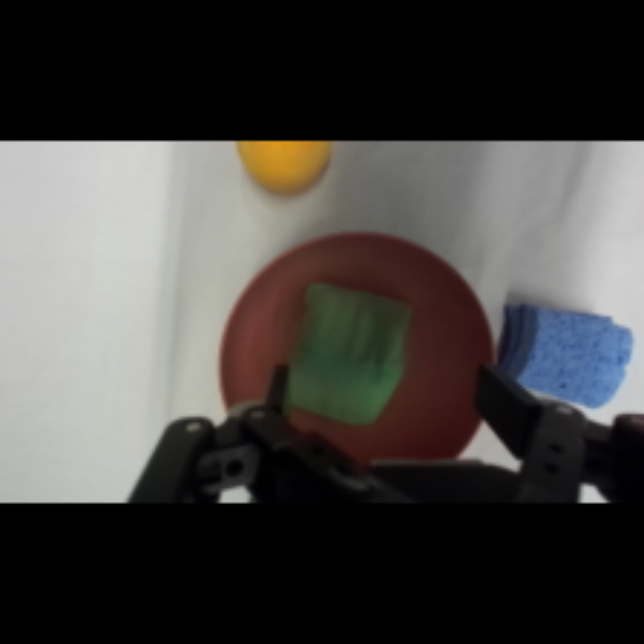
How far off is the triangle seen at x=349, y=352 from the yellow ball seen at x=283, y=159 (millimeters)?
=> Estimated: 133 mm.
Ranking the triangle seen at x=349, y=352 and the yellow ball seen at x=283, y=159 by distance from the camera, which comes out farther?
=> It's the triangle.
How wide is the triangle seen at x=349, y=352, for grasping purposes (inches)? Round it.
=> The triangle seen at x=349, y=352: about 3 in.
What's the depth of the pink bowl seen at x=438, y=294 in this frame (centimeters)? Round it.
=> 24 cm from the camera.
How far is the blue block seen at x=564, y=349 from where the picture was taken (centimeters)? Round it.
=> It's roughly 24 cm from the lens.
